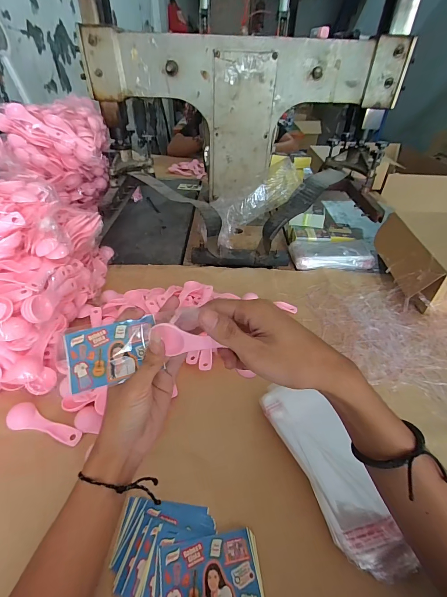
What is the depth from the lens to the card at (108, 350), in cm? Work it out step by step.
Opposite edges: (64, 345), (154, 325)
Physical size across the line of sight ≈ 9.3 cm
Size in the image = √((154 − 64)² + (345 − 325)²) = 92 px
Focal length ≈ 290 px
Depth = focal length × physical size / size in the image = 290 × 9.3 / 92 = 29.3 cm
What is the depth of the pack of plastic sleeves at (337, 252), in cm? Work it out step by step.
Opposite edges: (289, 255), (374, 255)
Physical size across the line of sight ≈ 21.4 cm
Size in the image = 374 − 289 = 85 px
Depth = focal length × physical size / size in the image = 290 × 21.4 / 85 = 73.0 cm
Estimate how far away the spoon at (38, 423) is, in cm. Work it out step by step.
Opposite edges: (7, 413), (82, 435)
Physical size across the line of sight ≈ 10.4 cm
Size in the image = √((82 − 7)² + (435 − 413)²) = 78 px
Depth = focal length × physical size / size in the image = 290 × 10.4 / 78 = 38.7 cm
